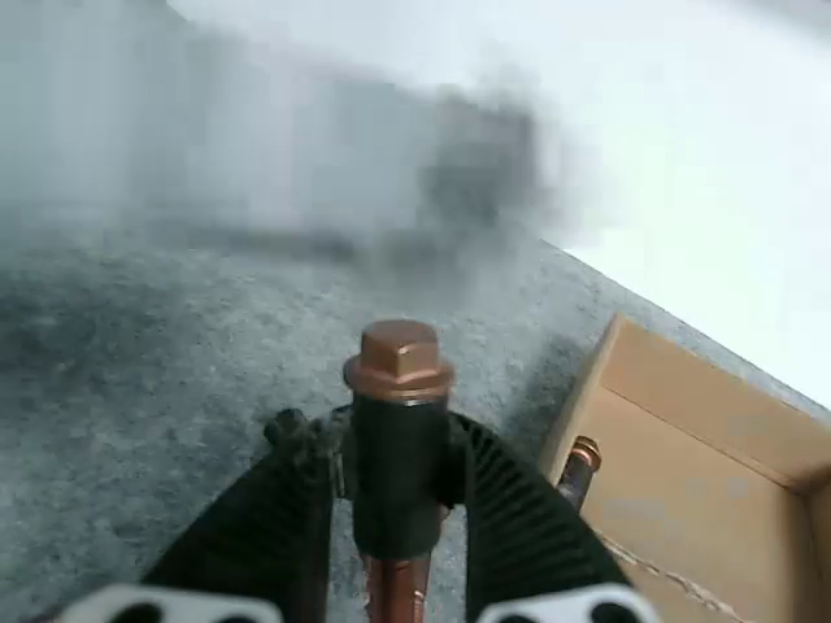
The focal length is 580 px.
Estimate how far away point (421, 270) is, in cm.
39.2
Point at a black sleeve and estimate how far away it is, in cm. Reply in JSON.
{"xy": [396, 487], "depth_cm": 10.5}
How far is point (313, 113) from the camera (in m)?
0.55
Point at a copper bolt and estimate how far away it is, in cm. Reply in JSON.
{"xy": [399, 362], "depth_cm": 9.7}
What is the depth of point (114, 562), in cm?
18.9
